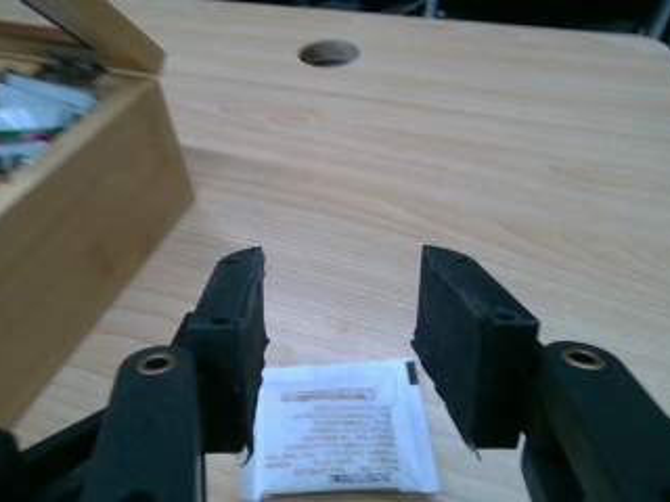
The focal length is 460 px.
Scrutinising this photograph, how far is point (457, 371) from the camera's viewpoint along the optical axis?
0.273ft

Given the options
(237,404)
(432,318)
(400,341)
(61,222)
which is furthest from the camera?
(400,341)

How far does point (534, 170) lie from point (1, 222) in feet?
0.85

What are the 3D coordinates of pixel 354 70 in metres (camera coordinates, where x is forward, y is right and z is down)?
(0.353, 0.015, -0.140)

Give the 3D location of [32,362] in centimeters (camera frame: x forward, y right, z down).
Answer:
(17.0, -11.9, 4.4)

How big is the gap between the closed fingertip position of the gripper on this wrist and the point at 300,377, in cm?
8.1

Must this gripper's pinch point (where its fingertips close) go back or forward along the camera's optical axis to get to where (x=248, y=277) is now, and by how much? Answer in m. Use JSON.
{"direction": "back", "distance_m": 0.025}

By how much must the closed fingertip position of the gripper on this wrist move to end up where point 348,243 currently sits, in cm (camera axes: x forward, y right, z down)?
(12.0, 0.5, -1.0)

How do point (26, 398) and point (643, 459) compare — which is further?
point (26, 398)

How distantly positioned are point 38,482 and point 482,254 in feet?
0.67

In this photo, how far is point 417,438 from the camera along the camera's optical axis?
16.4 centimetres

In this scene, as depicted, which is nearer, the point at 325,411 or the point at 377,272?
the point at 325,411

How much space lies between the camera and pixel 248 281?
8.6 cm

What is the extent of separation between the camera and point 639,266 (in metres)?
0.22

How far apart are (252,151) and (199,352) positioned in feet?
0.76

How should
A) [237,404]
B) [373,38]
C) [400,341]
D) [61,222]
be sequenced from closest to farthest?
[237,404] < [61,222] < [400,341] < [373,38]

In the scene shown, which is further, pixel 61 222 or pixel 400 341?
pixel 400 341

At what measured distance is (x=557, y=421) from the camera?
0.06 meters

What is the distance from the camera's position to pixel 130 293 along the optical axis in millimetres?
212

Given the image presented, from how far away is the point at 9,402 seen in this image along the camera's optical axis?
164mm

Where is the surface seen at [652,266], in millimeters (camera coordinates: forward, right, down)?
(221, 147, 7)

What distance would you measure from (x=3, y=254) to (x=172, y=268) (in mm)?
82

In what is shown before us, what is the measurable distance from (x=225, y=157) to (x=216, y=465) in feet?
0.60

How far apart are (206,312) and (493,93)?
12.14 inches

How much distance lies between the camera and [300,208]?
0.25 metres

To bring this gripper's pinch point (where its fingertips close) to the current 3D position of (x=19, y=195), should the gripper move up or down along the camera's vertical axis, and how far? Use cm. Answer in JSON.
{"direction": "up", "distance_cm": 2.6}

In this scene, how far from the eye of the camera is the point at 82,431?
62 millimetres
